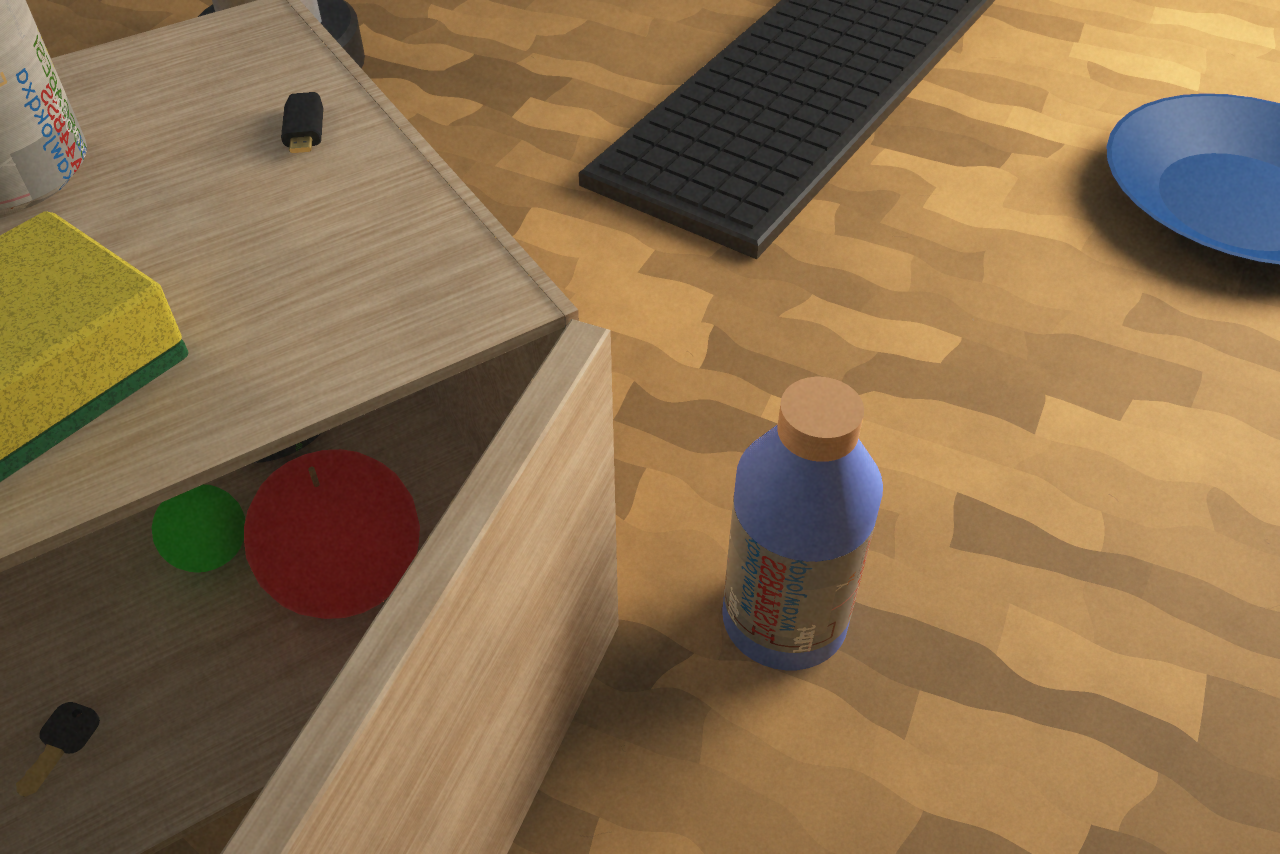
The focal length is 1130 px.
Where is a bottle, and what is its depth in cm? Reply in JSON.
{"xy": [801, 528], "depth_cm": 41.9}
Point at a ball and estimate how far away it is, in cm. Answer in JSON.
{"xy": [199, 529], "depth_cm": 49.4}
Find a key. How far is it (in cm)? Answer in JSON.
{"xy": [59, 742], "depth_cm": 46.1}
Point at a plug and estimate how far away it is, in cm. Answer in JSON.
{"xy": [302, 122], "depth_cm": 43.3}
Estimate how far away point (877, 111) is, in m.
0.754
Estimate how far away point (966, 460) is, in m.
0.571
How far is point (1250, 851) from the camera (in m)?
0.440
